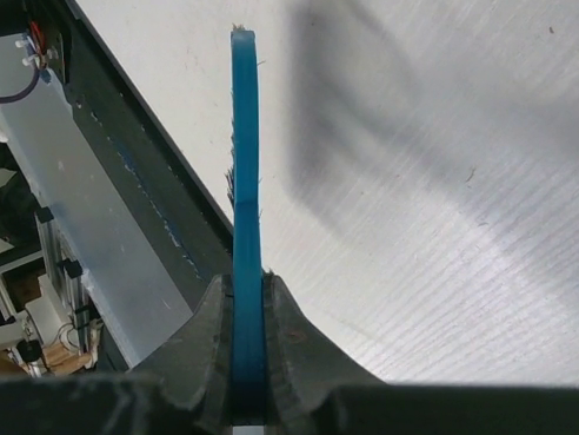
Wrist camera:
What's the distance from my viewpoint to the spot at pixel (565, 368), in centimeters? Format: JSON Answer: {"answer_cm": 18.5}
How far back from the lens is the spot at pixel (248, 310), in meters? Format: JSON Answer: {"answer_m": 0.114}
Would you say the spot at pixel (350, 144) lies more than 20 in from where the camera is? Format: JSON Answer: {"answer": false}
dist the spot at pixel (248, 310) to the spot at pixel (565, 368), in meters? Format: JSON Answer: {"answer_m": 0.132}
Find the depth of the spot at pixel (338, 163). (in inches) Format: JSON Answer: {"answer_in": 9.4}
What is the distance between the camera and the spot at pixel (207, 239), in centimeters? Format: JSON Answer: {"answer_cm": 39.5}
